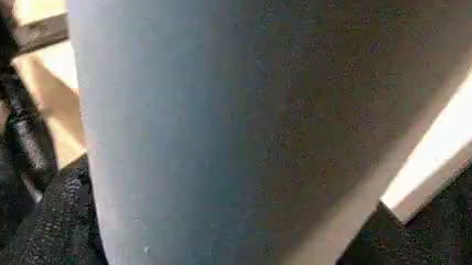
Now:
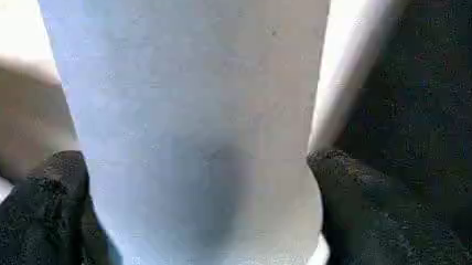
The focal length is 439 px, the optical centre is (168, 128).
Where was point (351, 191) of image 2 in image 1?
on the gripper
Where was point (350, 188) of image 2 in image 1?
on the gripper
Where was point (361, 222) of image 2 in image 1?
on the gripper
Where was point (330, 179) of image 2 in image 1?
on the gripper
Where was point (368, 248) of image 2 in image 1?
on the gripper
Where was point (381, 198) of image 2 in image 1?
on the gripper
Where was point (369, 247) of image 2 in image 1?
on the gripper
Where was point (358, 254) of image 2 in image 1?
on the gripper
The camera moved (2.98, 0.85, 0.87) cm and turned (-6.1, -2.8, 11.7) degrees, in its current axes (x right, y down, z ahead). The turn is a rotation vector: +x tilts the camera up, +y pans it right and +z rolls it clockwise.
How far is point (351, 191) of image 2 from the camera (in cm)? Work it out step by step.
Match in image 1: it moves with the camera, so can't triangulate
Depth ≈ 7.6 cm
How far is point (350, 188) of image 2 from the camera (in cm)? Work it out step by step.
Match in image 1: it moves with the camera, so can't triangulate
Depth ≈ 7.7 cm
